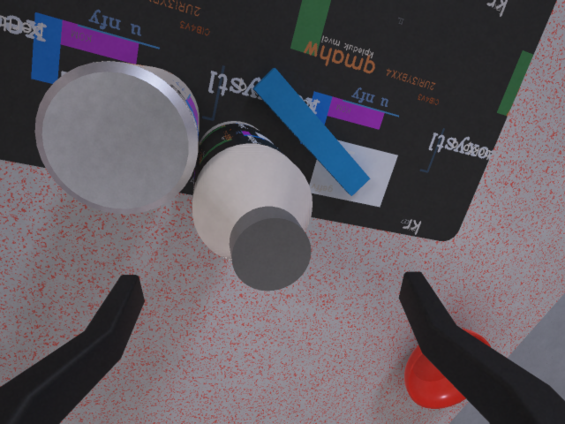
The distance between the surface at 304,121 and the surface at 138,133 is 0.152 metres.
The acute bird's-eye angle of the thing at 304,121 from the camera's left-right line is 47 degrees.
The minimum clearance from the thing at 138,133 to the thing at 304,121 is 0.042 metres.
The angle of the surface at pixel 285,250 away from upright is 90 degrees.
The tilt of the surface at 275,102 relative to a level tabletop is 0 degrees.
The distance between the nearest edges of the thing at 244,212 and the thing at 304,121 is 0.017 metres.
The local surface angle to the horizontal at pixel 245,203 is 63 degrees.
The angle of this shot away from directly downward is 23 degrees.
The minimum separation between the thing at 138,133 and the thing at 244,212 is 0.004 metres.
